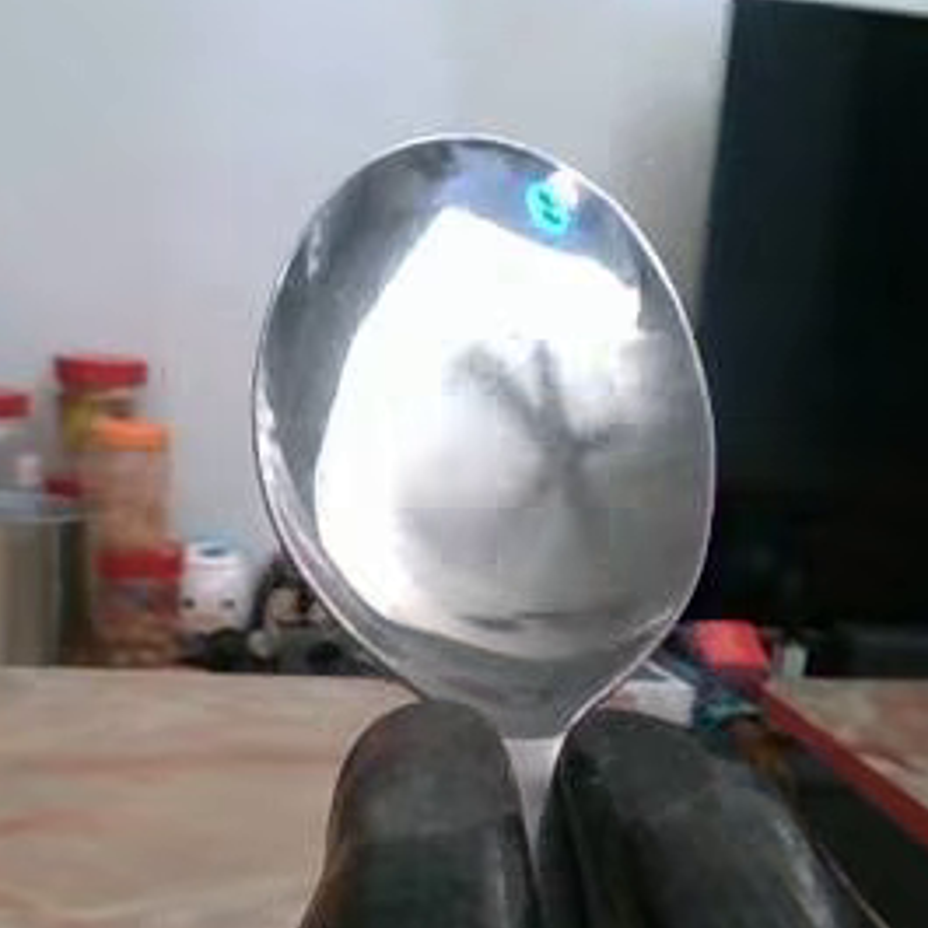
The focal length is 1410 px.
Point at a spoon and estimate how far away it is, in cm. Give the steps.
Location: (485, 428)
Opposite edges: (309, 224), (671, 629)
Size in pixels = √((671 - 309)² + (629 - 224)²) = 543 px
Physical size ≈ 4.7 cm
Distance = focal length × physical size / size in pixels = 1410 × 4.7 / 543 = 12.2 cm
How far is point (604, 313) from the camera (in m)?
0.128
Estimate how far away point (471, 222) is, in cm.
12.6
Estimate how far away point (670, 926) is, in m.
0.069
